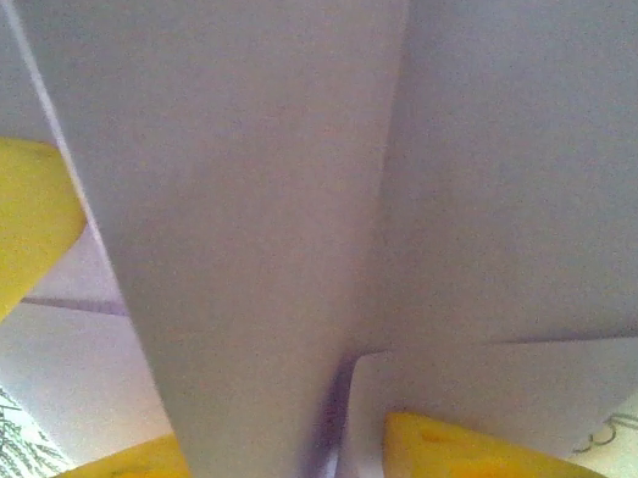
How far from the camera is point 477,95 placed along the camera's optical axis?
77mm

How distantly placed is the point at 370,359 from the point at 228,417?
1.21 inches

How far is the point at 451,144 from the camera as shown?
0.08m

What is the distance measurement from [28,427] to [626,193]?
147 mm

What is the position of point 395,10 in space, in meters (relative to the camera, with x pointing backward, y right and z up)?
(-0.077, 0.012, 0.036)

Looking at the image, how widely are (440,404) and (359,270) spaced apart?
2.9cm

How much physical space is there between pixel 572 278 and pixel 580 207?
1.2 cm

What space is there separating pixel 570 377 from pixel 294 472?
2.00 inches

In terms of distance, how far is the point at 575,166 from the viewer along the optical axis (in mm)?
75

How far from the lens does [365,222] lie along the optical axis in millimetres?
84

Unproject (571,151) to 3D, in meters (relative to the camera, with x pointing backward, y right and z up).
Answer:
(-0.075, 0.039, 0.014)

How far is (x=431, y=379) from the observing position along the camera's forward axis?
8.7 cm

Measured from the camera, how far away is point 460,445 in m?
0.07

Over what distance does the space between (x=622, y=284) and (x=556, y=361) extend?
1.6cm

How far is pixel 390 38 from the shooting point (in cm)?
7.7

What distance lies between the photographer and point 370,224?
0.08 m

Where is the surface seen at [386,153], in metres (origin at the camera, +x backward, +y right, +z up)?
(-0.082, 0.011, 0.015)

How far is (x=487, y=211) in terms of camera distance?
0.261 feet
